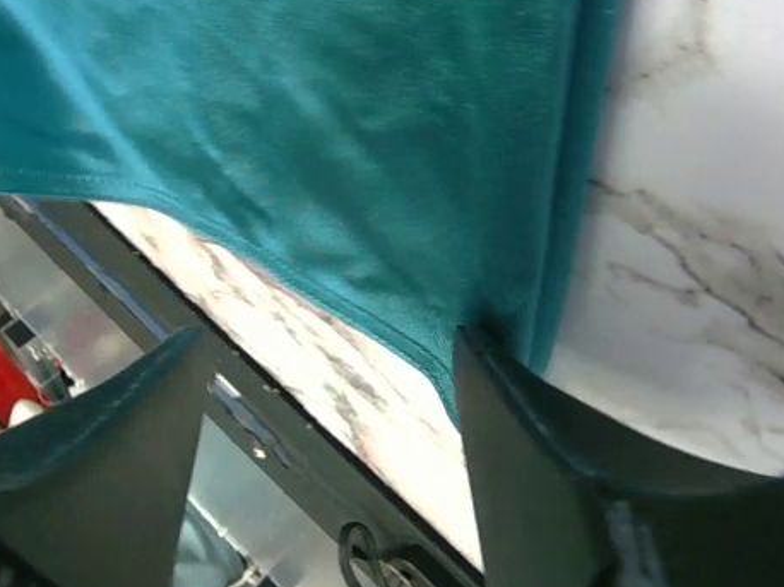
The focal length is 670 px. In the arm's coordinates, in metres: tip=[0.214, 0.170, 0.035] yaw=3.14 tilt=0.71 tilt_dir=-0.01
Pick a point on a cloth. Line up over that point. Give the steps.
Cloth: pixel (326, 52)
Going straight down, the gripper lands at: (393, 279)
Gap right in the image ≈ -0.018 m
Gap up in the image ≈ 0.054 m
Image right, in the arm's axes = (cos(yaw), sin(yaw)) = (cos(3.14), sin(3.14)) = (-1.000, 0.002)
Image up, in the arm's axes = (-sin(yaw), cos(yaw)) = (-0.002, -1.000)
Move = gap right × image right + gap up × image up = -0.018 × (-1.000, 0.002) + 0.054 × (-0.002, -1.000) = (0.018, -0.054) m
Goal = tip + move = (0.214, 0.170) + (0.018, -0.054) = (0.232, 0.116) m
Distance to move = √(0.018² + (-0.054)²) = 0.057 m
Lined up before the move (within 0.02 m)? 0.057 ≥ 0.02, so no
